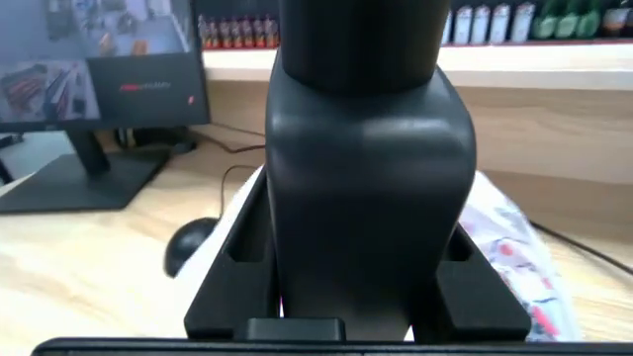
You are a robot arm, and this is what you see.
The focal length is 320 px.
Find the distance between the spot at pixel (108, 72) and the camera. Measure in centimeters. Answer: about 47.3 centimeters
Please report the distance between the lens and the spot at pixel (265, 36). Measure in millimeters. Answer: about 1914 millimeters
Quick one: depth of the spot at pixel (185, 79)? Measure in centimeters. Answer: about 47.4 centimeters
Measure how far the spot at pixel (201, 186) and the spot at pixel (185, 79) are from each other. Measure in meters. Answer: about 0.171 meters
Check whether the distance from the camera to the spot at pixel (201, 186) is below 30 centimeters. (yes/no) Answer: no
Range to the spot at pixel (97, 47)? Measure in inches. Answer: about 18.2 inches
